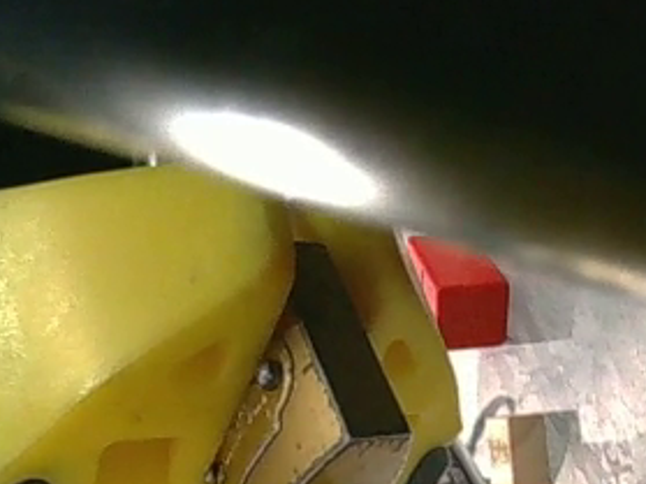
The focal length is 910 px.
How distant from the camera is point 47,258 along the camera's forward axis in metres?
0.096

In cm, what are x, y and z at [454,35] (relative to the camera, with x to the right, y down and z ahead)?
(0.6, -1.0, 4.4)

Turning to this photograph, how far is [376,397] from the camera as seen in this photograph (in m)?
0.086

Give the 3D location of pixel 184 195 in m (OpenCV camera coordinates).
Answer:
(-0.014, -0.004, 0.093)

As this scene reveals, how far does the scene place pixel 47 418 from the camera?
0.088 metres

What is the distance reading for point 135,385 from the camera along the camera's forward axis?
8.8 centimetres

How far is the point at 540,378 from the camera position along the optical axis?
0.331m

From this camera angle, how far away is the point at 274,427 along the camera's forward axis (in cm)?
9.0

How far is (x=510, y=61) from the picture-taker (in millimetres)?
44

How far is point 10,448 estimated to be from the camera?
0.290 feet

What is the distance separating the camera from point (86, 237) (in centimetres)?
9.5
